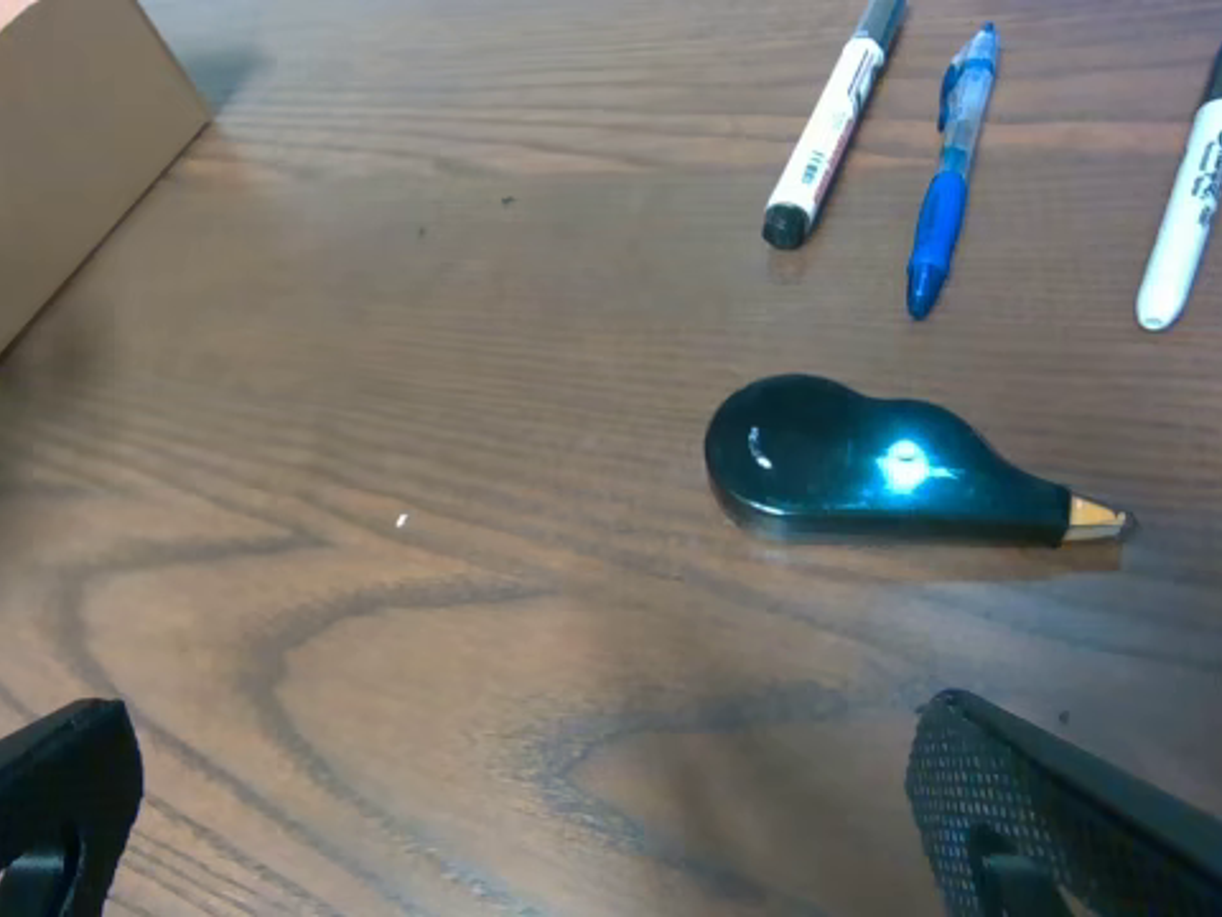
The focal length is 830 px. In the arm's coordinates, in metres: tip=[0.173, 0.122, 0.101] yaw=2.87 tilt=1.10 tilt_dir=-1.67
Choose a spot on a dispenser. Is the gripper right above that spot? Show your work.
Dispenser: at (879, 472)
Where the gripper would land: (679, 910)
Offset right in the image ≈ 0.064 m
Offset up in the image ≈ 0.091 m
Image right, in the arm's axes = (cos(yaw), sin(yaw)) = (cos(2.87), sin(2.87)) = (-0.963, 0.268)
Image up, in the arm's axes = (-sin(yaw), cos(yaw)) = (-0.268, -0.963)
Move = offset right × image right + offset up × image up = 0.064 × (-0.963, 0.268) + 0.091 × (-0.268, -0.963) = (-0.086, -0.070) m
New position = tip + move = (0.173, 0.122) + (-0.086, -0.070) = (0.087, 0.052) m
Length of the move = √((-0.086)² + (-0.070)²) = 0.111 m
Lined up (within 0.02 m)? 0.111 ≥ 0.02, so no
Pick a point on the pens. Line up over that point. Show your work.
Pens: at (950, 171)
Where the gripper would land: (679, 910)
Offset right in the image ≈ 0.113 m
Offset up in the image ≈ 0.203 m
Image right, in the arm's axes = (cos(yaw), sin(yaw)) = (cos(2.87), sin(2.87)) = (-0.963, 0.268)
Image up, in the arm's axes = (-sin(yaw), cos(yaw)) = (-0.268, -0.963)
Move = offset right × image right + offset up × image up = 0.113 × (-0.963, 0.268) + 0.203 × (-0.268, -0.963) = (-0.163, -0.165) m
New position = tip + move = (0.173, 0.122) + (-0.163, -0.165) = (0.010, -0.043) m
Length of the move = √((-0.163)² + (-0.165)²) = 0.232 m
Lined up before the move (within 0.02 m)? 0.232 ≥ 0.02, so no
